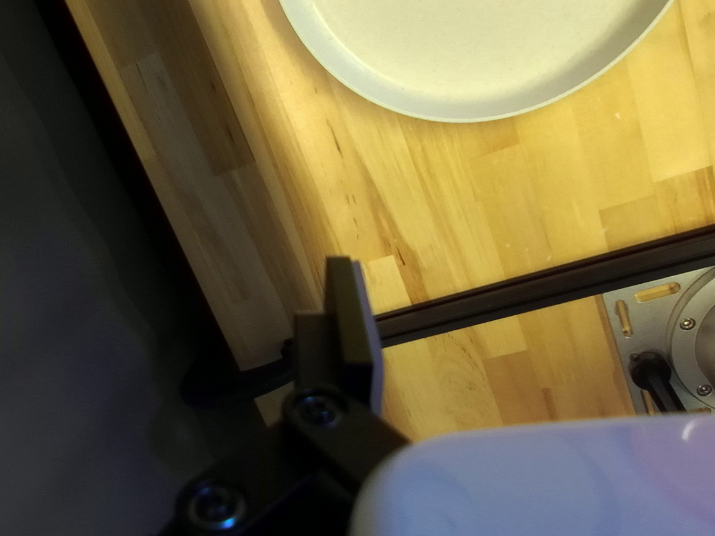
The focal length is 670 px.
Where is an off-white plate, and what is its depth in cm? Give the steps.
Pixel: (464, 23)
Edge pixels: (293, 26), (651, 26)
Span in pixels = 651 − 293 = 358 px
Real span ≈ 21.4 cm
Depth = focal length × real span ÷ span in pixels = 670 × 21.4 ÷ 358 = 40.1 cm
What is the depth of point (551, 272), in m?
0.470
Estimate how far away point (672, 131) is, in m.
0.420
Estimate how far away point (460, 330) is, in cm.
50.4
